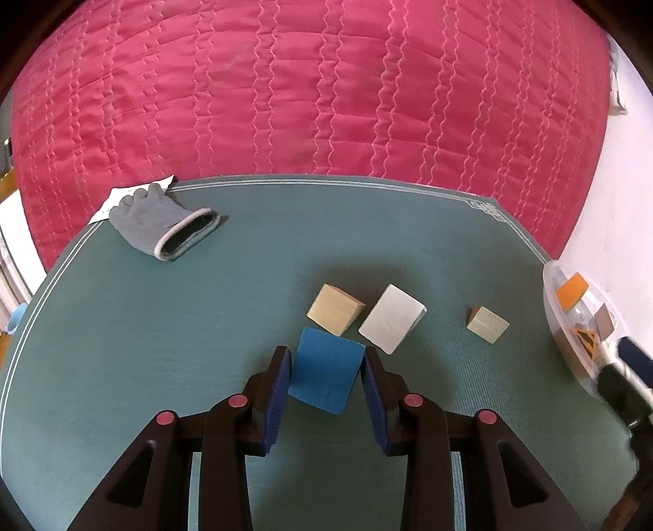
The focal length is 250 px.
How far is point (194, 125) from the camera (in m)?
0.30
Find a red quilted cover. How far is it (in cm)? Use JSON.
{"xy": [479, 96], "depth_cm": 30.1}
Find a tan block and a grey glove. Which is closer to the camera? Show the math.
Tan block: pixel (334, 310), depth ≈ 17.7 cm
Grey glove: pixel (153, 224), depth ≈ 23.2 cm
Depths: 17.7 < 23.2
Answer: tan block
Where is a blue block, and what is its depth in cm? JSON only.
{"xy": [327, 362], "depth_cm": 11.0}
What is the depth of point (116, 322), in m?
0.16
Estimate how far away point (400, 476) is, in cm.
10.8
